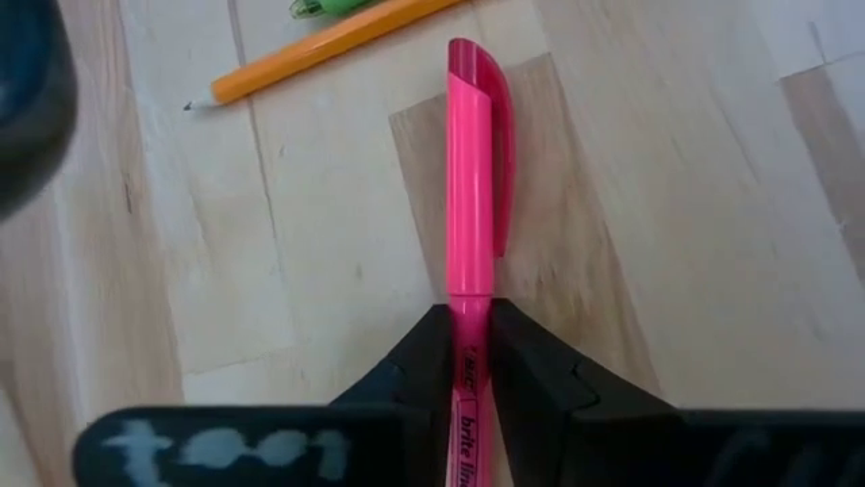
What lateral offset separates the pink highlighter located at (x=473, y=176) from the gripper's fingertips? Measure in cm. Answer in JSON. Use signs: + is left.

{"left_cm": 0.2}

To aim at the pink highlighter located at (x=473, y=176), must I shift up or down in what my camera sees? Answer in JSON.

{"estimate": "up"}

